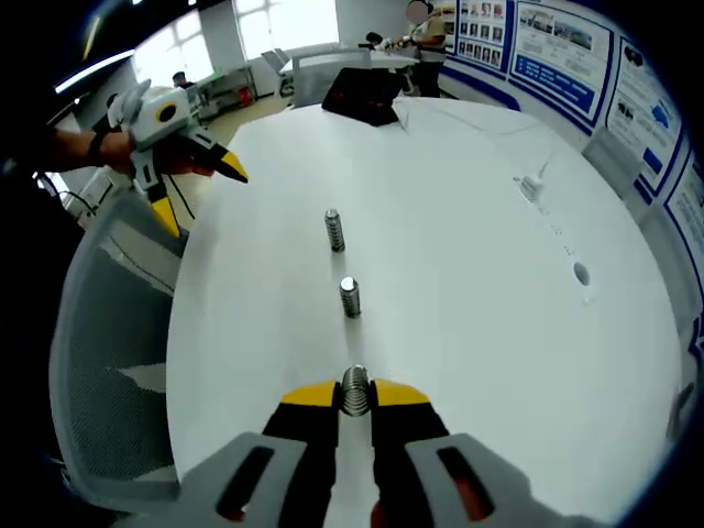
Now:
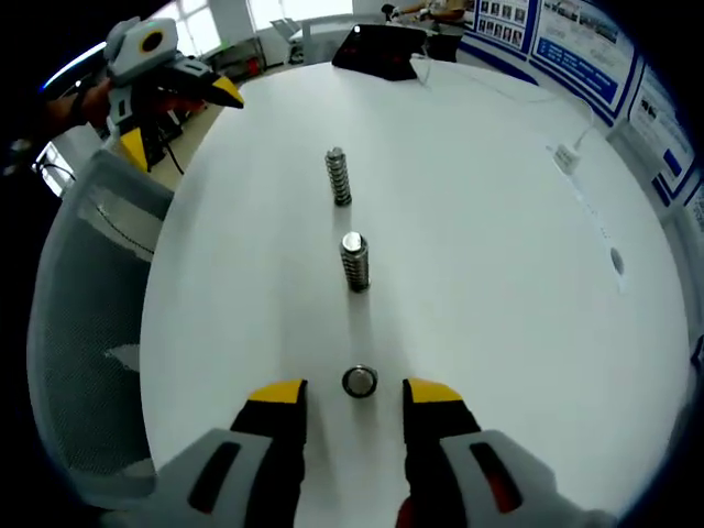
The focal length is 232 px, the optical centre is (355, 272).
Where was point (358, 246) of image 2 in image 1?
[351, 287]
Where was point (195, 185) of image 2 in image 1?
[207, 228]
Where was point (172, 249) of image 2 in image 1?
[192, 285]
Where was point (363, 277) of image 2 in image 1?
[356, 307]
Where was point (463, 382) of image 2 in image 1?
[439, 383]
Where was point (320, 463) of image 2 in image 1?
hidden
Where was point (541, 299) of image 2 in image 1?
[506, 314]
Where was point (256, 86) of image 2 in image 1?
[253, 132]
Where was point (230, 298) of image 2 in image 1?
[250, 327]
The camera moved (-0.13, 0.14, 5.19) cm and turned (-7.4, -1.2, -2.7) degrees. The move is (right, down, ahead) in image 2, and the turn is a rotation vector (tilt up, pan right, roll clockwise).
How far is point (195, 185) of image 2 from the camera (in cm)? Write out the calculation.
In image 1: (207, 228)
Lens distortion: too large to triangulate
Depth by eye ≈ 24.4 cm
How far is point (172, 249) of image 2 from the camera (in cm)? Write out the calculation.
In image 1: (192, 285)
Lens distortion: too large to triangulate
Depth by eye ≈ 20.2 cm
